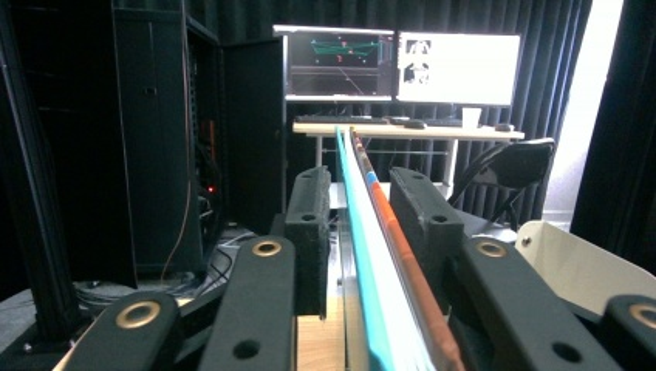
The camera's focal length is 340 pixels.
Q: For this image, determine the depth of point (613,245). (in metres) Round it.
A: 1.28
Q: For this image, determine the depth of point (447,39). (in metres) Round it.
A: 1.73
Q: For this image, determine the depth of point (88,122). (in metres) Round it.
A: 1.14
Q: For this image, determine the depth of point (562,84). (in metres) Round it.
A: 2.11
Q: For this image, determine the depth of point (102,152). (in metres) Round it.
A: 1.16
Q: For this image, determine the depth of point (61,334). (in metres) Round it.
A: 1.12
